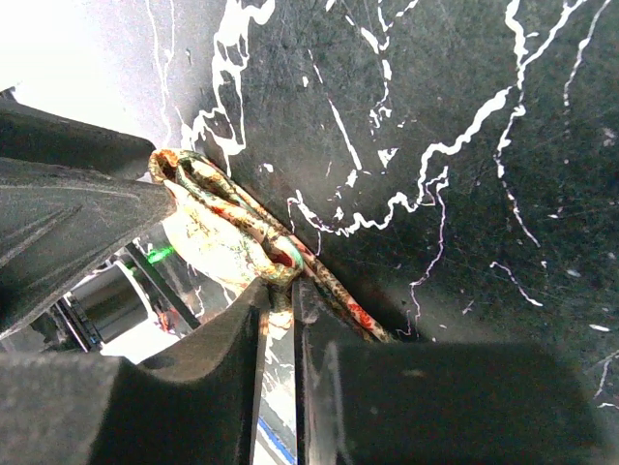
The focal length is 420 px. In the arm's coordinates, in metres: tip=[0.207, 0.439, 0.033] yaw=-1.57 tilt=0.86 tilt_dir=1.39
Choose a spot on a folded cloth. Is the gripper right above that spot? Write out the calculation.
Folded cloth: at (229, 238)
Where the gripper would land: (278, 286)
Gap right in the image ≈ -0.022 m
Gap up in the image ≈ 0.010 m
Image right, in the arm's axes = (cos(yaw), sin(yaw)) = (cos(-1.57), sin(-1.57)) = (0.001, -1.000)
Image up, in the arm's axes = (-sin(yaw), cos(yaw)) = (1.000, 0.001)
Move = gap right × image right + gap up × image up = -0.022 × (0.001, -1.000) + 0.010 × (1.000, 0.001) = (0.010, 0.022) m
Target = tip + move = (0.207, 0.439) + (0.010, 0.022) = (0.217, 0.461) m
Length of the move = √(0.010² + 0.022²) = 0.024 m
Lined up (within 0.02 m)? 0.024 ≥ 0.02, so no
